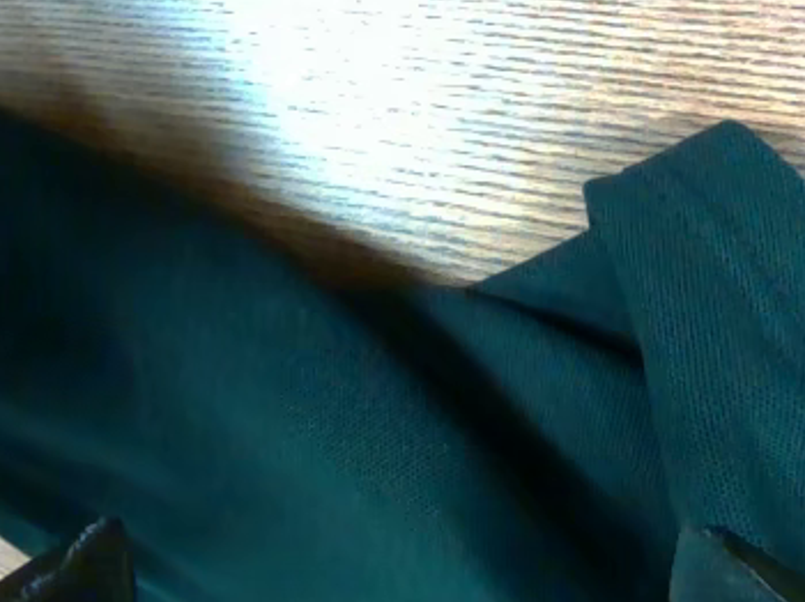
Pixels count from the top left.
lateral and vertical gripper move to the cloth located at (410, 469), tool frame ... left 0.2 cm; down 2.9 cm
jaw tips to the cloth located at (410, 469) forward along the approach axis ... 5.3 cm
